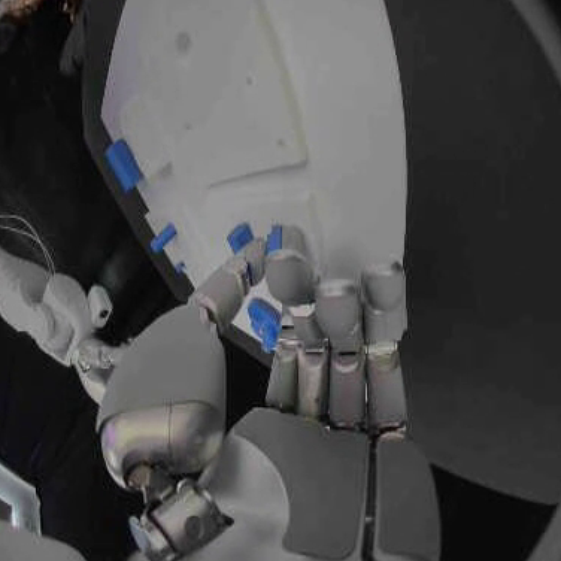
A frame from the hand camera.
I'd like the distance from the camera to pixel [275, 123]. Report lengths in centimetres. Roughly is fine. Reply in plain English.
Estimated at 9 centimetres.
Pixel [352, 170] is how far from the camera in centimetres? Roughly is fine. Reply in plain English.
9 centimetres, roughly.
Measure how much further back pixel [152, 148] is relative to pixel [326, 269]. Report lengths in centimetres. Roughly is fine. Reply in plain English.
It's 3 centimetres deeper.
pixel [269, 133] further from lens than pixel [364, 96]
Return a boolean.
true
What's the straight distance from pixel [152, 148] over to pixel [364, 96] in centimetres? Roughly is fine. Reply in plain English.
About 20 centimetres apart.
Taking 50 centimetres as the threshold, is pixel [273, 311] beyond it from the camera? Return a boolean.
false
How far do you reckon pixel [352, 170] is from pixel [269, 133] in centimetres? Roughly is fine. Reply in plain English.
Roughly 5 centimetres.
